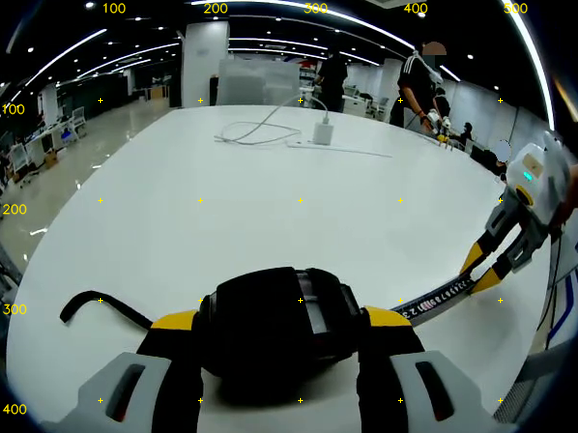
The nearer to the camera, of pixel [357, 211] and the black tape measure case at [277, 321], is the black tape measure case at [277, 321].
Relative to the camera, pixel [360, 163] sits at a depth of 42.8 centimeters.
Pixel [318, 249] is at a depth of 21.4 centimeters.
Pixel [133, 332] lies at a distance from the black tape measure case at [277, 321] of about 13.7 centimeters.
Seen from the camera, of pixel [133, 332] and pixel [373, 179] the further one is pixel [373, 179].
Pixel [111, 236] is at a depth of 17.8 centimeters.
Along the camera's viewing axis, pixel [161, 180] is 28.4 centimeters out.
